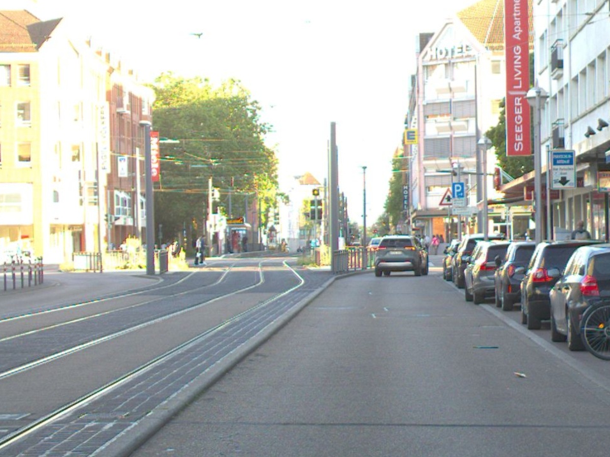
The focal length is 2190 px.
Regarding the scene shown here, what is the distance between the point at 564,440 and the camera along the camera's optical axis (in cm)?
1719

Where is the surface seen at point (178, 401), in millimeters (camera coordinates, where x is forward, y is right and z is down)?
(19637, -1127, 1541)

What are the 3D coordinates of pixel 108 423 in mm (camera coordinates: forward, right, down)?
(17571, -1567, 1551)

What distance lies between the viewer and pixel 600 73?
234 feet

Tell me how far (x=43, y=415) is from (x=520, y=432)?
4.03 m

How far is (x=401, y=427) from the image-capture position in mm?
18018

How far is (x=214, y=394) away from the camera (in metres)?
20.7

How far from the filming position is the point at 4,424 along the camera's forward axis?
57.9 feet

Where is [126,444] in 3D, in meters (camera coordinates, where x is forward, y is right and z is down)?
(15.58, -1.27, 1.53)

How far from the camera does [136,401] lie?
1980 cm

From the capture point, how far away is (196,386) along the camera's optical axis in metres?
21.8

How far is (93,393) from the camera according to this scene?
21.0 m

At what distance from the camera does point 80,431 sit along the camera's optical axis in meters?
16.9
